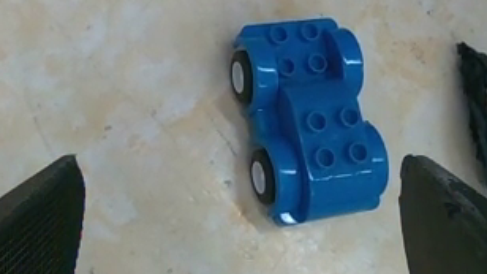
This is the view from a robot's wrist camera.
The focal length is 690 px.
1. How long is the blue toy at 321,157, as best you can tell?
0.095 m, roughly.
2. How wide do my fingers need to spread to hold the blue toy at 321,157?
I'd say 0.050 m.
